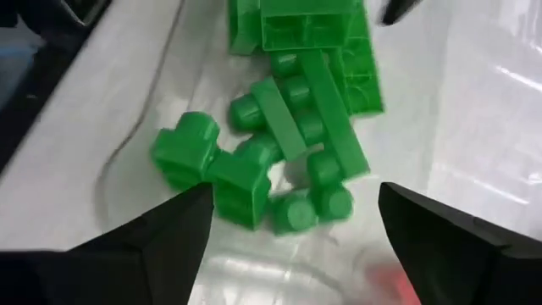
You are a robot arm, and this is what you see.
1. Relative to the gripper, where exactly is the green block at (183, 151): left/right, above/below, ahead/behind?
Left: 6 cm; up: 0 cm; forward: 5 cm.
